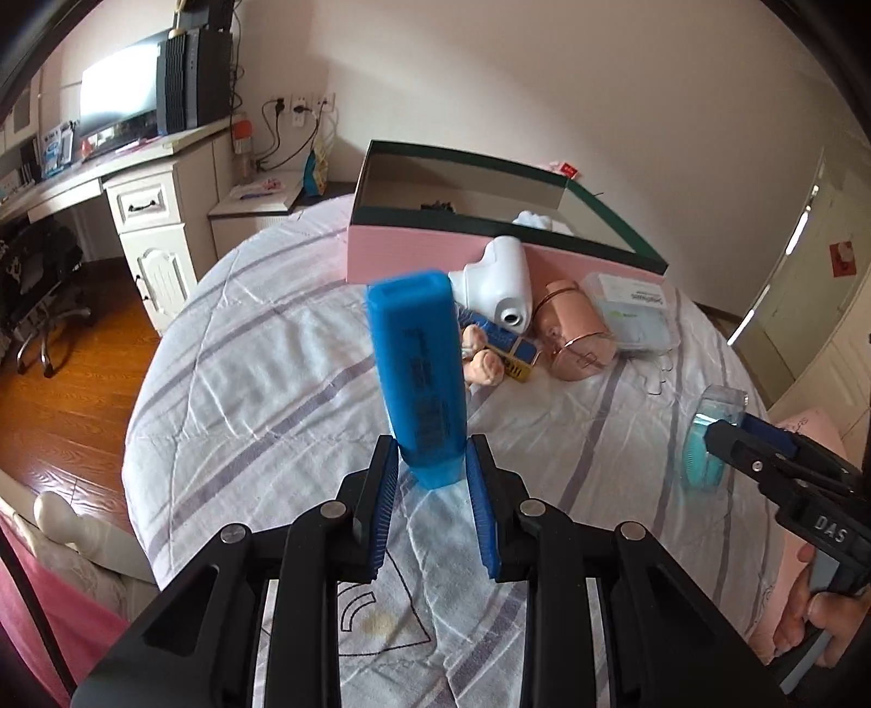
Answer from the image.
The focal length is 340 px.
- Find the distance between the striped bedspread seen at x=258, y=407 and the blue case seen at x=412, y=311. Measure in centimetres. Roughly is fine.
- 11 cm.
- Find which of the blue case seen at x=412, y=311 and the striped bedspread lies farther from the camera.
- The striped bedspread.
